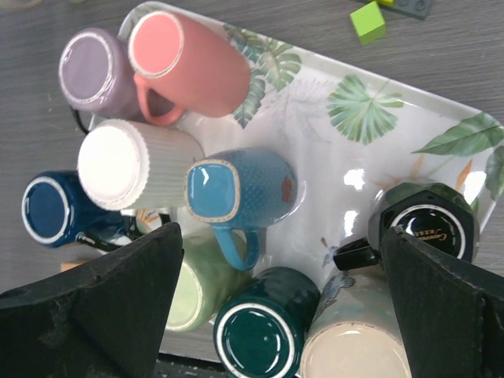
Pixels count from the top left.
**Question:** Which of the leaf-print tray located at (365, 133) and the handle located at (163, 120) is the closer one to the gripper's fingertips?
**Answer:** The leaf-print tray

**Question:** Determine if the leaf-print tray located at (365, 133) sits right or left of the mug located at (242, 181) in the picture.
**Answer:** Right

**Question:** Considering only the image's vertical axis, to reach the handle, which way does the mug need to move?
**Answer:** Up

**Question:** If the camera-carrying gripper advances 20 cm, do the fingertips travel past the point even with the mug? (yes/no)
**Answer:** Yes

